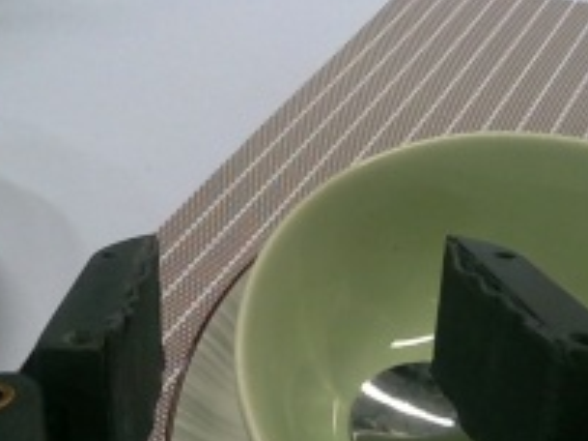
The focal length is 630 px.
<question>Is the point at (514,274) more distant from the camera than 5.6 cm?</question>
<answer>yes</answer>
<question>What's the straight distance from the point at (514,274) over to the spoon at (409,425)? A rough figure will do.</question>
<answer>9 cm</answer>
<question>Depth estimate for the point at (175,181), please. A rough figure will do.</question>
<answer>28 cm</answer>
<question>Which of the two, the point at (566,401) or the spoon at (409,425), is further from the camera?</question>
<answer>the spoon at (409,425)</answer>
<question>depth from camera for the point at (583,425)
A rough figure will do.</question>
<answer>7 cm</answer>
